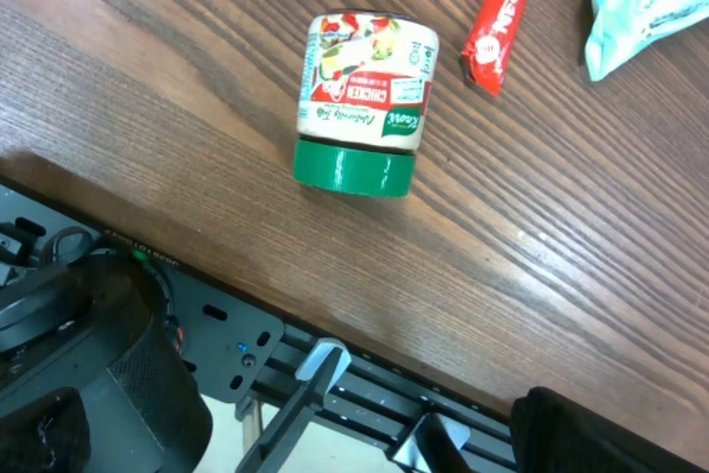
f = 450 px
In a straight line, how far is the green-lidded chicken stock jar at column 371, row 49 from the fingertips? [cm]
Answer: About 17.1 centimeters.
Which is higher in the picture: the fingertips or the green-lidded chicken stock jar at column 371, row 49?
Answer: The green-lidded chicken stock jar at column 371, row 49.
